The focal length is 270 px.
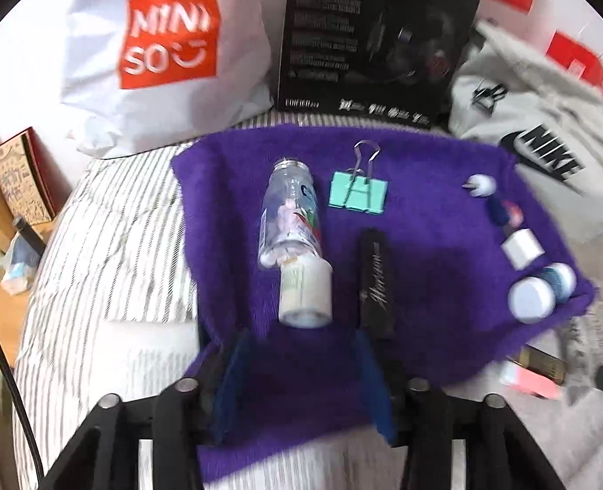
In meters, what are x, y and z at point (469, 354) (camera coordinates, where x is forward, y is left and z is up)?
(0.146, -0.113, -0.072)

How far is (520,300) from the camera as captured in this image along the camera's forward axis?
15.9 centimetres

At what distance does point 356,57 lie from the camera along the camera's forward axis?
0.242 metres

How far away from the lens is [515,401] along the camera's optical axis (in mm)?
128

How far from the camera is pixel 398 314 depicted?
16.1 centimetres

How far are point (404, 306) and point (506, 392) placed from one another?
11.0cm

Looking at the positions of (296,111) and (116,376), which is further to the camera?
(296,111)

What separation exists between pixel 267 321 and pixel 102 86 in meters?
0.247

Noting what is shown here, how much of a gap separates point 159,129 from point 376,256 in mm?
226

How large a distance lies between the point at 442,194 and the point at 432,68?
16.3 centimetres

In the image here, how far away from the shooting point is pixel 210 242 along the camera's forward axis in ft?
0.483

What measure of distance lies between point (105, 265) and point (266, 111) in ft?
0.781

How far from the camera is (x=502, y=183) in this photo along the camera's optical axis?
24.8 centimetres

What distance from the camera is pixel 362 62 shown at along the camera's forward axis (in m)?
0.248

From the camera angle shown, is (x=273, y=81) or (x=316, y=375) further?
(x=273, y=81)

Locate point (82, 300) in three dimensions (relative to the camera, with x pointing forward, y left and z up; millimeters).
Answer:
(149, 160, -37)

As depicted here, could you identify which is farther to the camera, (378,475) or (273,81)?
(273,81)

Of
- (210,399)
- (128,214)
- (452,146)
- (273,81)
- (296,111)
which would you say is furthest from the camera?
(296,111)

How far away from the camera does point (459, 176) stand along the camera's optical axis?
25.3cm

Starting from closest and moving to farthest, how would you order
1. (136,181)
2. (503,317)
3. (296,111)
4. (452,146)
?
(503,317) → (136,181) → (452,146) → (296,111)

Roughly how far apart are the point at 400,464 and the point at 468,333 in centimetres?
9.9

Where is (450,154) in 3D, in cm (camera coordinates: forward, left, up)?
(24.8, -15.8, 9.9)

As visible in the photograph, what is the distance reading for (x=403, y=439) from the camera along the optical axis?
0.193 ft
